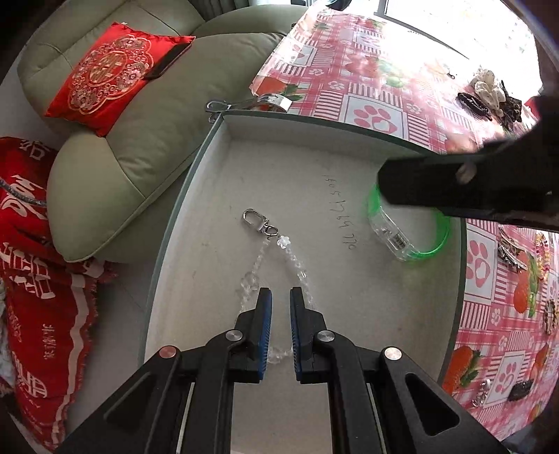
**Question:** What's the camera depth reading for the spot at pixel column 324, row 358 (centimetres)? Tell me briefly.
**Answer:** 7.1 cm or so.

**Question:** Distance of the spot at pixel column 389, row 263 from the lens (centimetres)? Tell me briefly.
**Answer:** Roughly 14.6 cm.

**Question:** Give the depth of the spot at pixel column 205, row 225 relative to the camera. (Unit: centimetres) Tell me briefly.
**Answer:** The camera is 16.2 cm from the spot at pixel column 205, row 225.

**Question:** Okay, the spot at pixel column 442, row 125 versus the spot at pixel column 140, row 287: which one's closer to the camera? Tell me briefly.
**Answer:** Looks like the spot at pixel column 442, row 125.

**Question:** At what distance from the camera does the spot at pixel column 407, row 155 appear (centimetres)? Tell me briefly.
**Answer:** Depth: 14.7 cm.

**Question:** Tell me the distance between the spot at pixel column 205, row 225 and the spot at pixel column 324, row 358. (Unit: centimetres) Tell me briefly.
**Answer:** My estimate is 13.1 cm.

